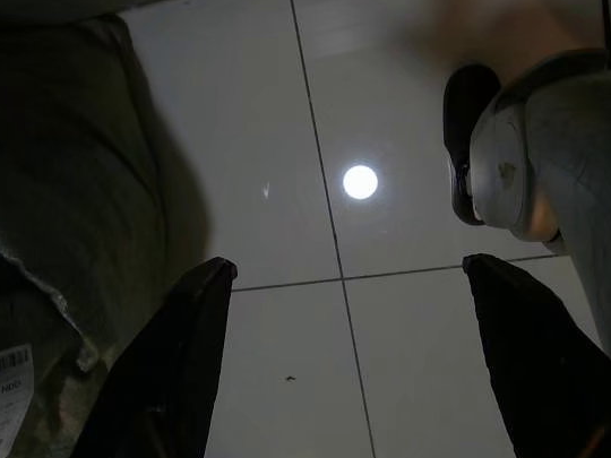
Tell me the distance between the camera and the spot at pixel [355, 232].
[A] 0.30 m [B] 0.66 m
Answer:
B
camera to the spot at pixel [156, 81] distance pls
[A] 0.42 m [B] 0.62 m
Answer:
B
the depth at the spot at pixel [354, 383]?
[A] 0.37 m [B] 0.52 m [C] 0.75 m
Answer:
C
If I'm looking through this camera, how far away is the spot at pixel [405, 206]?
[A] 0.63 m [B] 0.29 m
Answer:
A
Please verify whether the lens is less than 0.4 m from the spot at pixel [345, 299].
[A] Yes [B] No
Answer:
B
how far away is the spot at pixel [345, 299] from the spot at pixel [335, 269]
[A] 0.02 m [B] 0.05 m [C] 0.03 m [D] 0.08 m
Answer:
B
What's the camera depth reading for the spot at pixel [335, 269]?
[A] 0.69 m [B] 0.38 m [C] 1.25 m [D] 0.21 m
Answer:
A
